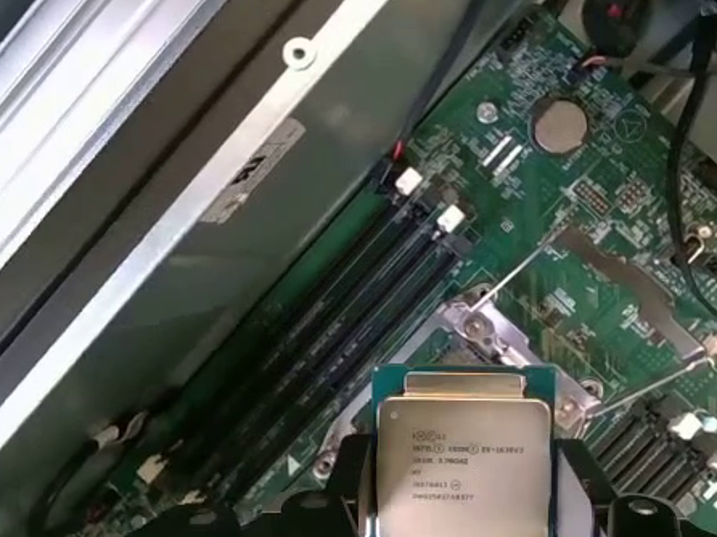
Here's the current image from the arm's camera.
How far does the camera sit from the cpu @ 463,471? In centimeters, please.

~13.9 centimeters

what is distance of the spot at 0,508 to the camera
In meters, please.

~0.187 meters

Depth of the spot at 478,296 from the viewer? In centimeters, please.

~24.3 centimeters

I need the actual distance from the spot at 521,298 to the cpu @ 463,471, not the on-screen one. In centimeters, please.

~11.5 centimeters

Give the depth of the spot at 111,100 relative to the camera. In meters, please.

~0.288 meters

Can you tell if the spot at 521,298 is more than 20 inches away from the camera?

no

